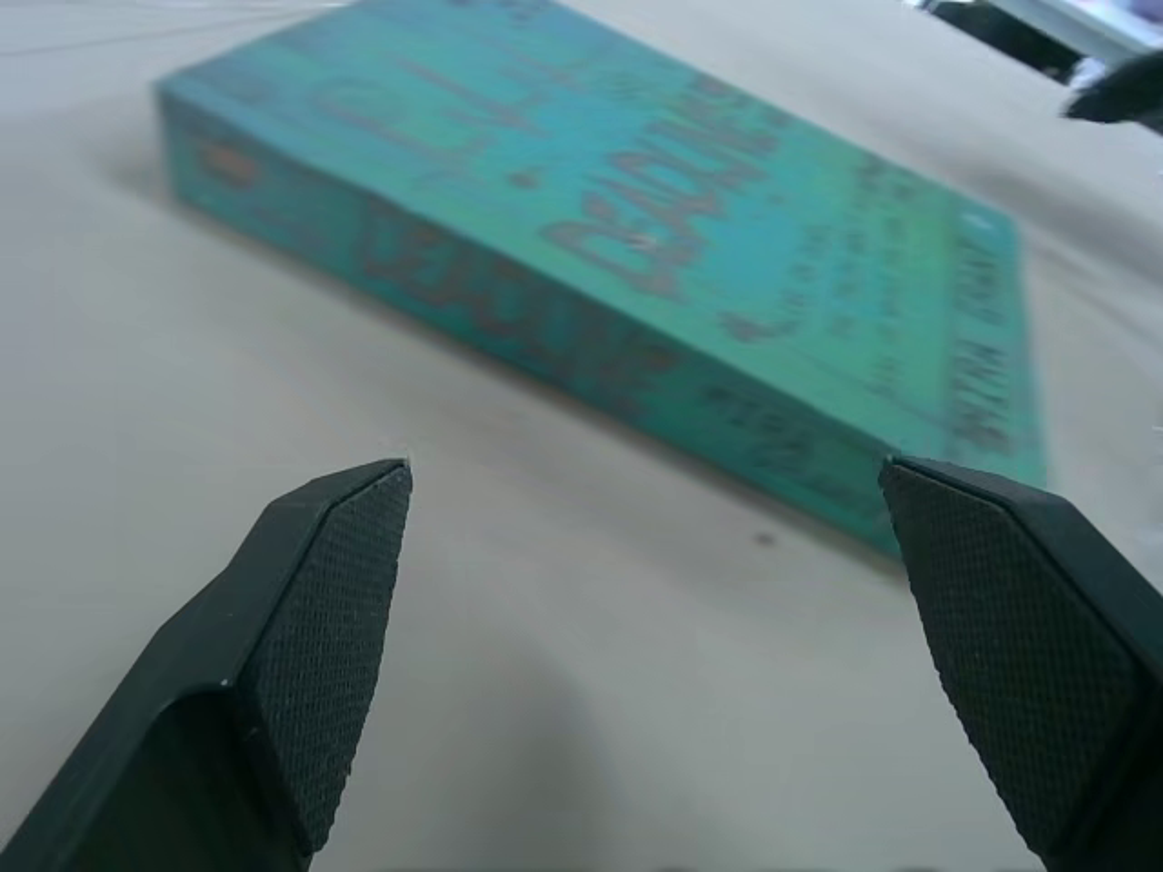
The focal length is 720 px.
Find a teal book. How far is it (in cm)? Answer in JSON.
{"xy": [618, 238], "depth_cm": 17.1}
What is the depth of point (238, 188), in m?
0.168
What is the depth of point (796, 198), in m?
0.223
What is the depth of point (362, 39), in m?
0.204
